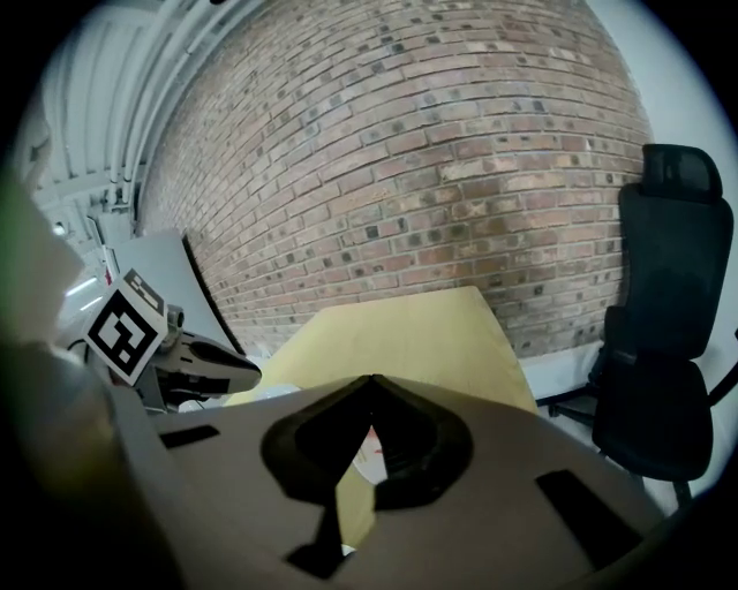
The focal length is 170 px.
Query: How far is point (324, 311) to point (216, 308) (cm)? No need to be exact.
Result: ~113 centimeters.
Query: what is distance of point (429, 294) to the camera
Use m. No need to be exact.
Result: ~0.57 meters.
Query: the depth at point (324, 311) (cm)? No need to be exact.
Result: ~71 centimeters.
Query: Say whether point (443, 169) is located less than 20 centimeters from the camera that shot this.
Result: Nope.
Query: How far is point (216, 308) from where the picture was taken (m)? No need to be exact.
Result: ~1.13 meters.
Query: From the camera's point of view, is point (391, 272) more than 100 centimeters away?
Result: Nope.
